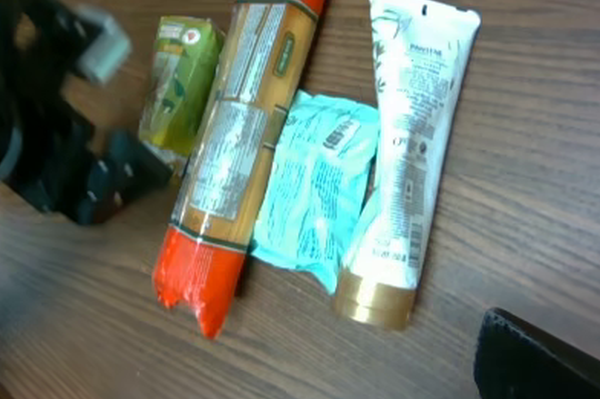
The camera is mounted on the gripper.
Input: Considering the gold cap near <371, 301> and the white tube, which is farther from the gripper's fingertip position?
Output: The white tube
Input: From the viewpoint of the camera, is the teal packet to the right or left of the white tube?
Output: Left
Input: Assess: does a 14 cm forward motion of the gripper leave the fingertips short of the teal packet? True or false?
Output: True
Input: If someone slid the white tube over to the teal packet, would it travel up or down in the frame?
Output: Down
